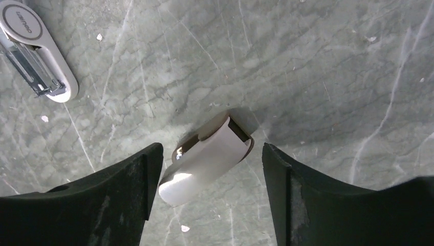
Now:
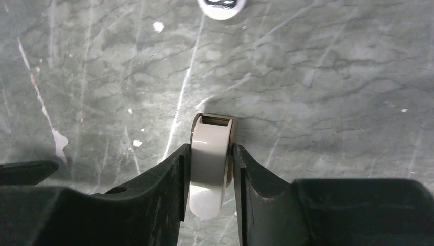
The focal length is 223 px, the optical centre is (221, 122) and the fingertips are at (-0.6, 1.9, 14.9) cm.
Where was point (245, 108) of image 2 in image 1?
[129, 149]
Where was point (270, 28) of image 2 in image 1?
[102, 89]
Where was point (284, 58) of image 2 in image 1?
[124, 104]
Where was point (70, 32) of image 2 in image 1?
[5, 144]
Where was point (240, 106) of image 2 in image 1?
[125, 149]
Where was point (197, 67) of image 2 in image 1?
[82, 134]
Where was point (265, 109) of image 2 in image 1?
[140, 144]
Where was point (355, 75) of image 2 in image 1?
[175, 95]
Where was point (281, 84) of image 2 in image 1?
[136, 123]
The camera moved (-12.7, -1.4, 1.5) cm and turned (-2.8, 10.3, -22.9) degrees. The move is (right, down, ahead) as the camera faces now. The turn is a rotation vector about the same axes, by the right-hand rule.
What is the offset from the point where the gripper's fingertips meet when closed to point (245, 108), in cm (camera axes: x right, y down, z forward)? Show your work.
Same point in image 1: (129, 149)
Lens distortion: small
Corrected for the turn = (129, 149) rotated by (2.8, -10.3, 22.9) degrees = (77, 90)
Disparity in x = 77 − 245 = -168 px
Pixels from centre = 77 − 221 = -144 px
Depth = (focal length × move right − pixels from centre × move ahead) ÷ disparity = (223 × (-12.7) − (-144) × 1.5) ÷ (-168) = (-2832.1 − (-216)) ÷ (-168) = -2616.1 ÷ (-168) = 15.6 cm
Right of the camera = (x − centre x) × depth ÷ focal length = (245 − 221) × 15.6 ÷ 223 = 1.7 cm
Down from the camera = (y − centre y) × depth ÷ focal length = (108 − 122) × 15.6 ÷ 223 = -1.0 cm
From the fingertips = (right, down, depth) − fingertips = (1.7, -1.0, 15.6) − (-0.6, 1.9, 14.9) = (2.3, -2.9, 0.7) cm
Between the fingers? no
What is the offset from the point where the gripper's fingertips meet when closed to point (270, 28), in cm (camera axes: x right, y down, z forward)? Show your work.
Same point in image 1: (102, 89)
Lens distortion: small
Corrected for the turn = (102, 89) rotated by (2.8, -10.3, 22.9) degrees = (72, 15)
Disparity in x = 72 − 270 = -198 px
Pixels from centre = 72 − 221 = -149 px
Depth = (focal length × move right − pixels from centre × move ahead) ÷ disparity = (223 × (-12.7) − (-149) × 1.5) ÷ (-198) = (-2832.1 − (-223.5)) ÷ (-198) = -2608.6 ÷ (-198) = 13.2 cm
Right of the camera = (x − centre x) × depth ÷ focal length = (270 − 221) × 13.2 ÷ 223 = 2.9 cm
Down from the camera = (y − centre y) × depth ÷ focal length = (28 − 122) × 13.2 ÷ 223 = -5.6 cm
From the fingertips = (right, down, depth) − fingertips = (2.9, -5.6, 13.2) − (-0.6, 1.9, 14.9) = (3.5, -7.5, -1.7) cm
Between the fingers? no
